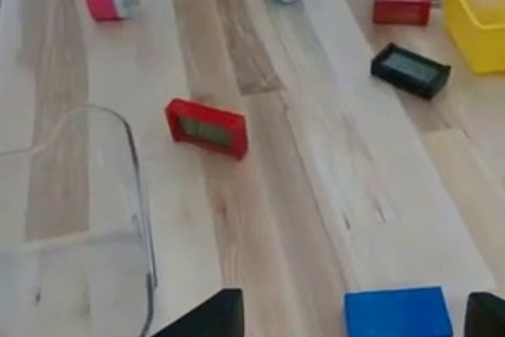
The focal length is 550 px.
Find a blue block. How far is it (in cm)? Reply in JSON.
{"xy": [396, 319], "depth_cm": 33.2}
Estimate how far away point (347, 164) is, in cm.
43.1
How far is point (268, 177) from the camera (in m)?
0.423
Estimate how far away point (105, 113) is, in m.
0.470
